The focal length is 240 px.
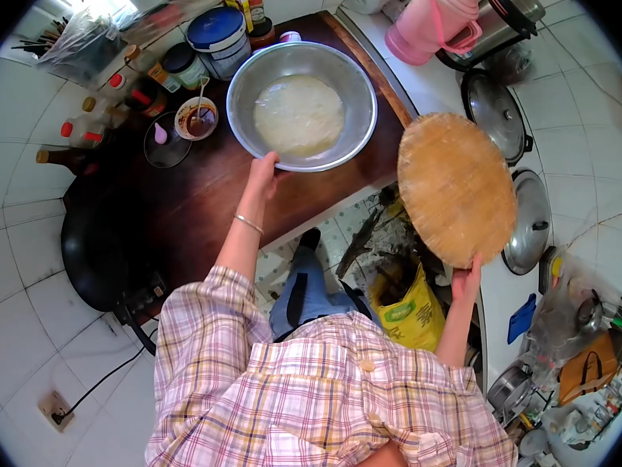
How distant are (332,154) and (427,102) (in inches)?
14.86

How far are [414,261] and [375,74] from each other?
1212mm

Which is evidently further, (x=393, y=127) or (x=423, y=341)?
(x=423, y=341)

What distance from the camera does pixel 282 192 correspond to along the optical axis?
0.563 metres

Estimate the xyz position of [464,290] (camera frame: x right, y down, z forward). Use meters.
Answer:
(0.345, 0.123, 0.446)

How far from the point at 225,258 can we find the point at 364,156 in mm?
428

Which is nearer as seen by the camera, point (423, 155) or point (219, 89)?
point (423, 155)

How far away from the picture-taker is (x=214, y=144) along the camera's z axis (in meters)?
0.561

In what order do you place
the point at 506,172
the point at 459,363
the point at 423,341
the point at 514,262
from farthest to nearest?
the point at 423,341 > the point at 514,262 > the point at 506,172 > the point at 459,363

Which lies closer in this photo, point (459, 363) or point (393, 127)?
point (459, 363)

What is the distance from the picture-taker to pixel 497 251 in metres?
0.464

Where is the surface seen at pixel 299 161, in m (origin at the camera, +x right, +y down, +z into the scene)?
(-0.026, -0.163, 0.523)

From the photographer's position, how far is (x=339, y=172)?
58.5cm

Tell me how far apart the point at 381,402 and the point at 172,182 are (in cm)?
65.5

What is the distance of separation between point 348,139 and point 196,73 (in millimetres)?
422

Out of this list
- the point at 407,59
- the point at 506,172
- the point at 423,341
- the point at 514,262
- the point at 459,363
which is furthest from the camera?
the point at 423,341

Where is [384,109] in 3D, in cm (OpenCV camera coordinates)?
(20.5, -34.9, 58.3)

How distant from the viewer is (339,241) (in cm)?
141.8

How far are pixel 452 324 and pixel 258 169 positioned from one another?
51.6cm

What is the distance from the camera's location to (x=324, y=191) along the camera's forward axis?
590 mm

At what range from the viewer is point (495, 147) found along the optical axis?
489 mm

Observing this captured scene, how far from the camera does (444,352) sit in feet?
1.338

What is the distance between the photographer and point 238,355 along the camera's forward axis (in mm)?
256
